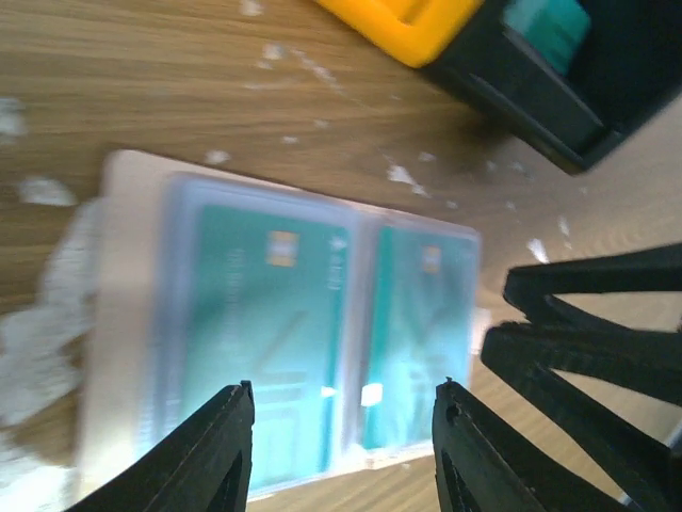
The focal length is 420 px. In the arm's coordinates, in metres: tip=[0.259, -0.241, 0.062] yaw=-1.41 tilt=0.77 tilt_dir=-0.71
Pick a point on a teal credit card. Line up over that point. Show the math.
Teal credit card: at (427, 271)
Spot straight below the gripper: (256, 372)
Gap right in the picture ≈ 0.077 m
Gap up in the picture ≈ 0.031 m
Picture right, in the arm's axes = (cos(yaw), sin(yaw)) = (cos(-1.41), sin(-1.41)) = (0.160, -0.987)
Picture up, in the arm's axes = (-sin(yaw), cos(yaw)) = (0.987, 0.160)
Move = gap right × picture right + gap up × picture up = 0.077 × (0.160, -0.987) + 0.031 × (0.987, 0.160) = (0.043, -0.071) m
New position = tip + move = (0.259, -0.241) + (0.043, -0.071) = (0.302, -0.312) m
Length of the move = √(0.043² + (-0.071)²) = 0.083 m
Already lined up (within 0.02 m)? 0.083 ≥ 0.02, so no
